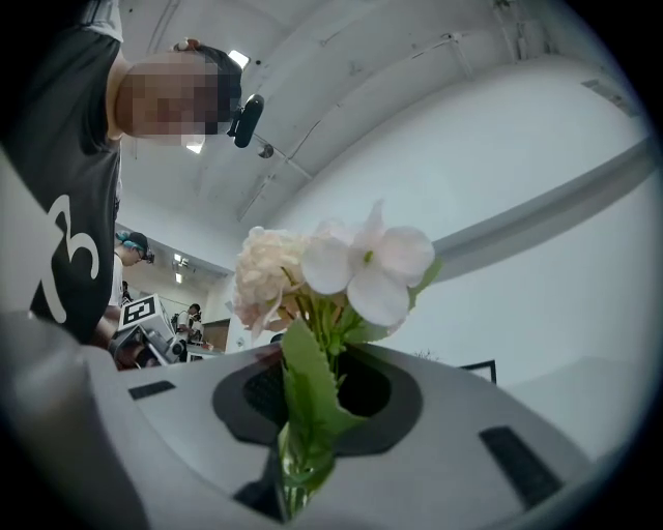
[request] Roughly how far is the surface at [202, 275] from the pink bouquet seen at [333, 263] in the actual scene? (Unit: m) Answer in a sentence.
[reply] The 3D distance between the surface at [202, 275] and the pink bouquet seen at [333, 263] comes to 5.67 m.
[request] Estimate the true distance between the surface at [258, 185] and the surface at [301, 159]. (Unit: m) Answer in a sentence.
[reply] The estimated distance from the surface at [301, 159] to the surface at [258, 185] is 0.95 m.
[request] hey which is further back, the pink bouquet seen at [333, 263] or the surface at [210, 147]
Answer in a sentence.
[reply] Between the pink bouquet seen at [333, 263] and the surface at [210, 147], the greater distance from the camera belongs to the surface at [210, 147].
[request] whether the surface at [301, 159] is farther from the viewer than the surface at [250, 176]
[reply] Nope
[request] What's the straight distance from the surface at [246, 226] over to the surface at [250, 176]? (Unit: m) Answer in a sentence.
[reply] The real-world distance between the surface at [246, 226] and the surface at [250, 176] is approximately 1.05 m.
